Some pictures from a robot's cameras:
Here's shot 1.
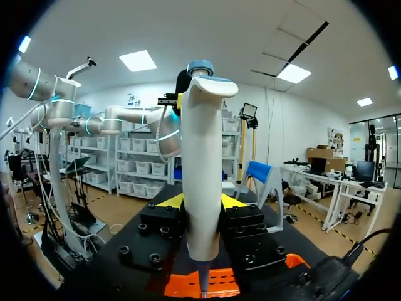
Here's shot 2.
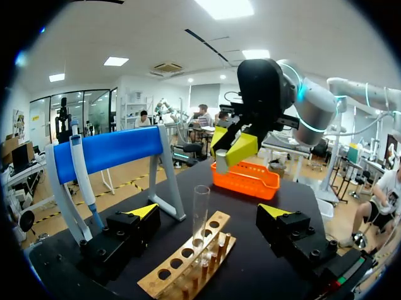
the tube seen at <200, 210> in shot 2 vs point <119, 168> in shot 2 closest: tube seen at <200, 210> in shot 2
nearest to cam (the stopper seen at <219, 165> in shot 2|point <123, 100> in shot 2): stopper seen at <219, 165> in shot 2
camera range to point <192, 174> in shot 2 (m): 0.68
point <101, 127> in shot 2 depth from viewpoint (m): 4.56
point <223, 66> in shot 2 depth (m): 3.36
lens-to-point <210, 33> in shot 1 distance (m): 1.33
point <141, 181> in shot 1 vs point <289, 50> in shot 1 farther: point <141, 181> in shot 1
